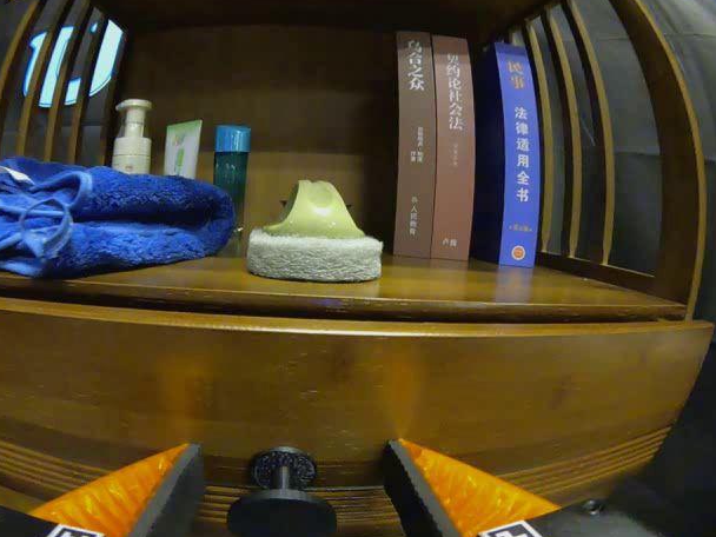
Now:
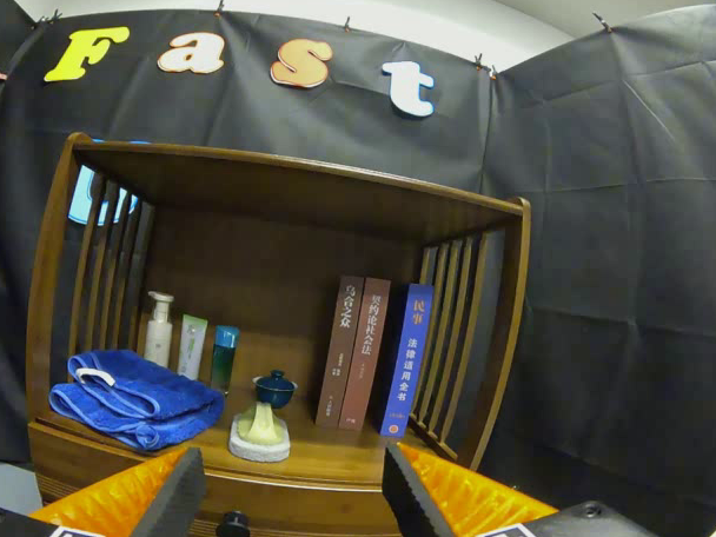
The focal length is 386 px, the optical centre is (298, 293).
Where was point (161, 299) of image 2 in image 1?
[134, 106]
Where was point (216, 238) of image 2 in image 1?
[208, 48]
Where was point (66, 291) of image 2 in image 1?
hidden
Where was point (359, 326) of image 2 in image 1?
[438, 91]
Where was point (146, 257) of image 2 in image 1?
[116, 84]
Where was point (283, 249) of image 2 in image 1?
[300, 49]
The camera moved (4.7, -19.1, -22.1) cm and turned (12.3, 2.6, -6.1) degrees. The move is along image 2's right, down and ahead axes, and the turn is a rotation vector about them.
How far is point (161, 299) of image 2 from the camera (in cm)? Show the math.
Match in image 1: (134, 106)
Lens distortion: too large to triangulate
Estimated depth ~ 61.4 cm
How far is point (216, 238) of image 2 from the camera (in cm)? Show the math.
Match in image 1: (208, 48)
Lens distortion: too large to triangulate
Estimated depth ~ 72.3 cm
